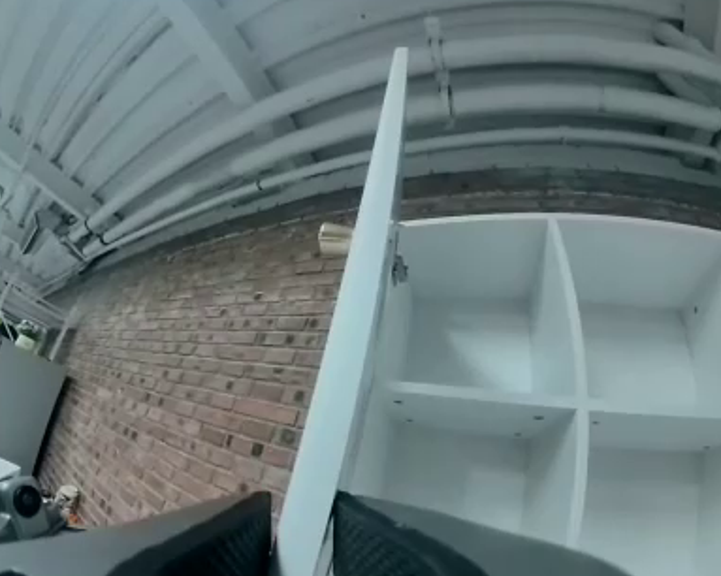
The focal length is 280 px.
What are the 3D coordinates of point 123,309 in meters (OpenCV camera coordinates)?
(-1.444, 0.061, 1.393)

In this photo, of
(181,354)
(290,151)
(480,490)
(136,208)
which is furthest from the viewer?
(136,208)

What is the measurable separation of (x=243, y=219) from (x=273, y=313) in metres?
0.714

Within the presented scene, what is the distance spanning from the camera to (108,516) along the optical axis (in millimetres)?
589

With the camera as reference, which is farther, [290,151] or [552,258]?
[290,151]

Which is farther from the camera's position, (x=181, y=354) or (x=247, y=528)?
(x=181, y=354)

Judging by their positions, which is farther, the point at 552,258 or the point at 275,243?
the point at 275,243

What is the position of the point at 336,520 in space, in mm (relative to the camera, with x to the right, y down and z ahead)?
(-6, 83, 81)

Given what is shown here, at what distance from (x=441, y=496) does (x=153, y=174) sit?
168.7cm

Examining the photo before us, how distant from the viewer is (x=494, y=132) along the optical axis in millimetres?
923

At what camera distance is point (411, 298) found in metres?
0.687

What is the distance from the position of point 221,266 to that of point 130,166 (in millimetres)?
1265

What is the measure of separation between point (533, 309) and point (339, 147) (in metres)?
0.886

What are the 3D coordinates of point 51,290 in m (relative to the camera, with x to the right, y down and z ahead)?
(-4.343, -0.261, 2.707)

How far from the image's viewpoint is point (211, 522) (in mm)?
58

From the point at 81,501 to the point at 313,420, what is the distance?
1587mm

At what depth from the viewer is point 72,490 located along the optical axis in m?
0.650

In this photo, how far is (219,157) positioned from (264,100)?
1.879 feet

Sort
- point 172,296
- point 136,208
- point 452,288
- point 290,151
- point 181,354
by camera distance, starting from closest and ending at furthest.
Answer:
point 452,288 < point 181,354 < point 290,151 < point 172,296 < point 136,208

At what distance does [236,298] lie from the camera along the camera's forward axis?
3.440 feet

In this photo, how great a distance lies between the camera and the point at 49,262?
213.3cm

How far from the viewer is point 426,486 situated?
17.50 inches

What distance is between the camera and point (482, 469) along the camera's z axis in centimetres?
43.9
